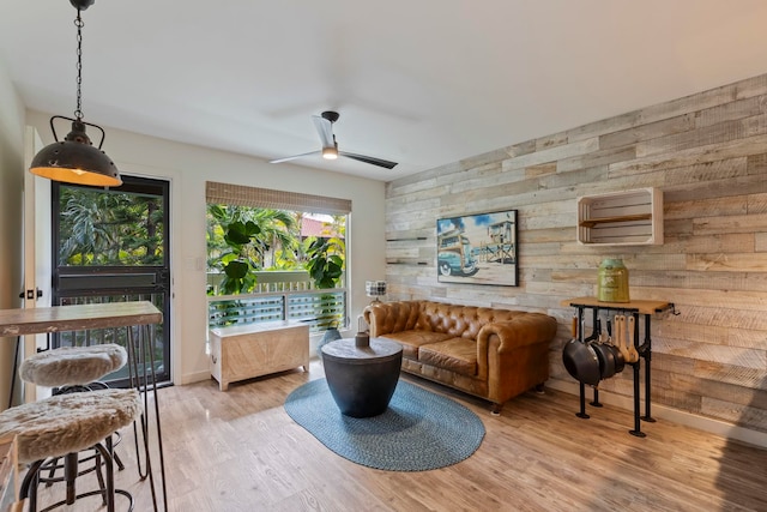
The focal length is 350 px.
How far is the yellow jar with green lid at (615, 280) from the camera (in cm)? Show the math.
Endpoints: (613, 257), (613, 302)
Actual size ≈ 35.3 cm
Size in the image = 302 − 257 = 45 px
Distance = focal length × actual size / size in the image = 350 × 35.3 / 45 = 274.6 cm
